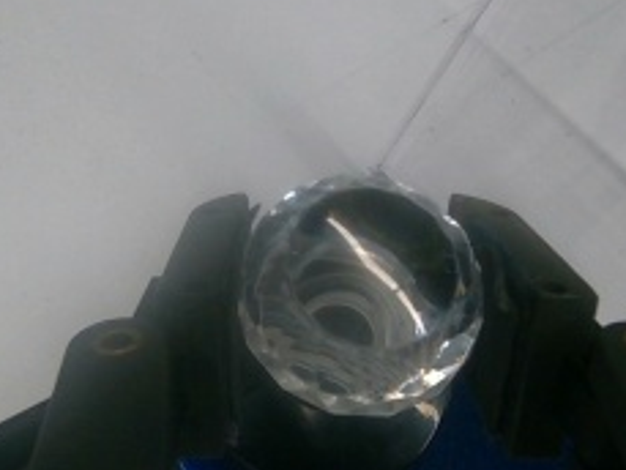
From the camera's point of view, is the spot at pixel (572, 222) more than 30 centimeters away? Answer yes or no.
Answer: no
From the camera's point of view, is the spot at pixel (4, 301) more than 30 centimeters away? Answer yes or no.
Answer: no
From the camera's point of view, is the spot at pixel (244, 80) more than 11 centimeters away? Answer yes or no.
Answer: yes
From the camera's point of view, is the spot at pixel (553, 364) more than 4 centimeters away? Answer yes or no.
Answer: yes
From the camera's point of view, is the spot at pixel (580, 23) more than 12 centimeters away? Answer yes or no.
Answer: yes
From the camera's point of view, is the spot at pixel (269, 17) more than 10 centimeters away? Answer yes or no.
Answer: yes
